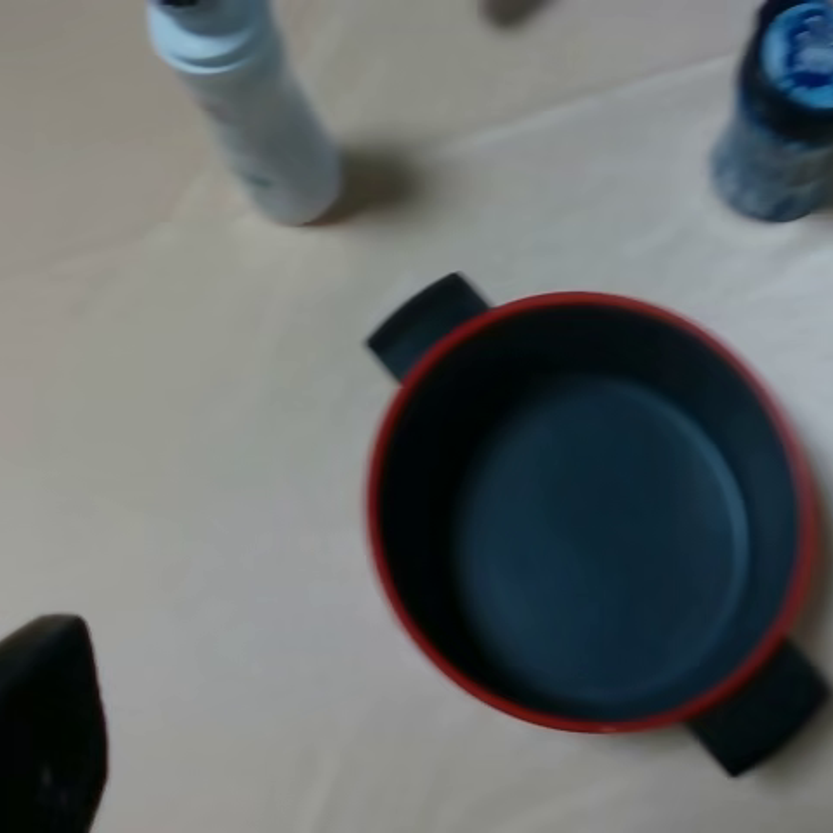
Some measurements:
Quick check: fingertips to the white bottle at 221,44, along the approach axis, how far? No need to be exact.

0.25 m

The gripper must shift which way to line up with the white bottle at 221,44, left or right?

left

